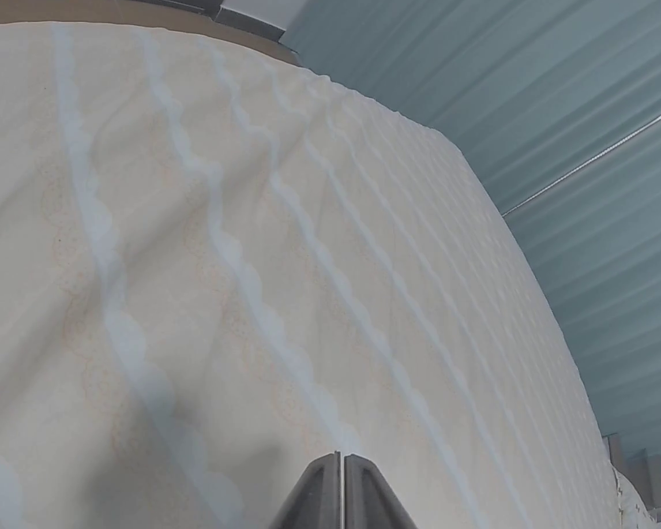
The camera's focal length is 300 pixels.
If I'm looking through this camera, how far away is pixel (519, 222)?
About 118.5 cm.

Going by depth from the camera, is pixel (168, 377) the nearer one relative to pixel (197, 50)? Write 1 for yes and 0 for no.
1

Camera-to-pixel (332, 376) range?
About 17.6 cm.

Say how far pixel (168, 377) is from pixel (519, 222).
About 141.9 cm.

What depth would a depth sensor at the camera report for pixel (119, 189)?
About 14.4 cm.

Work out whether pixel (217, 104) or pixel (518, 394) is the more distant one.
Pixel (518, 394).

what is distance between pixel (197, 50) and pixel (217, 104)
About 9.4 cm.

